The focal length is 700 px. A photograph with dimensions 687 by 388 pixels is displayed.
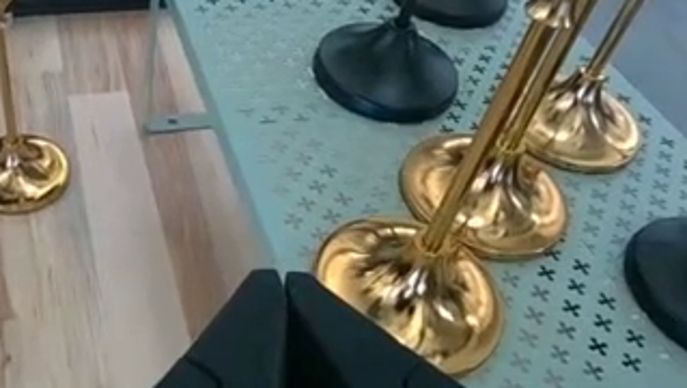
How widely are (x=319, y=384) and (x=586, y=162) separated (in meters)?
0.27

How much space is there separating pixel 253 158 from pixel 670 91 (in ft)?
7.38

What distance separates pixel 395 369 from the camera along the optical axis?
0.07 m

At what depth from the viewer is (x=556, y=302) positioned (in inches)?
10.58

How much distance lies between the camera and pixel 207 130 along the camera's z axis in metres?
0.49

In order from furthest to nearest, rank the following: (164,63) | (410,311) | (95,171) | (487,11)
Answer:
(164,63) → (95,171) → (487,11) → (410,311)

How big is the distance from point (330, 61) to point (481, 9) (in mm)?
109

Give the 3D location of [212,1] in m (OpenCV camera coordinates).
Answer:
(-0.069, -0.101, 0.359)

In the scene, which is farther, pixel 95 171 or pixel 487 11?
pixel 95 171

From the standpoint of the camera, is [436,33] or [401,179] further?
[436,33]

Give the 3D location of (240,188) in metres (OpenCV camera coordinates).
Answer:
(-0.042, -0.002, 0.279)

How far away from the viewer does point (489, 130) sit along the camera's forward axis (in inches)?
8.23

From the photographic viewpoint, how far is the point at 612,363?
0.26m

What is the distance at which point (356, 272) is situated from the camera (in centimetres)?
23.8

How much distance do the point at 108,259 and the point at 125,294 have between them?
0.087ft

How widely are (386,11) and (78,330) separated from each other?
240 mm

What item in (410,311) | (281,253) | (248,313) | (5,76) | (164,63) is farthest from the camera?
(164,63)

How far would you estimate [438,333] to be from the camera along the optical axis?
0.762 feet

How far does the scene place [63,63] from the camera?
50.3cm

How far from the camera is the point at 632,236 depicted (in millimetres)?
304

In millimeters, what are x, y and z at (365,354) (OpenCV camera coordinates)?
(2, 17, 77)

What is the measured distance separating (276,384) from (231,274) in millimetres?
345

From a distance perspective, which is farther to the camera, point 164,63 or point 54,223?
point 164,63
